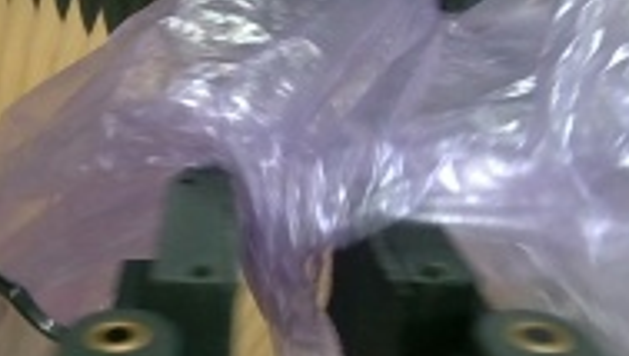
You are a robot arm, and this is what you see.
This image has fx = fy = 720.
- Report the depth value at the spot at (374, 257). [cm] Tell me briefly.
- Roughly 8.5 centimeters.
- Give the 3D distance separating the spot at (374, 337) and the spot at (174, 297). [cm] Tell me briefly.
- That's roughly 2.4 centimeters.
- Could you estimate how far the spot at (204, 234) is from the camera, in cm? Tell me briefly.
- Close to 8.5 centimeters.
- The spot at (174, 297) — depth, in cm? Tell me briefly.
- That's 7.5 centimeters.
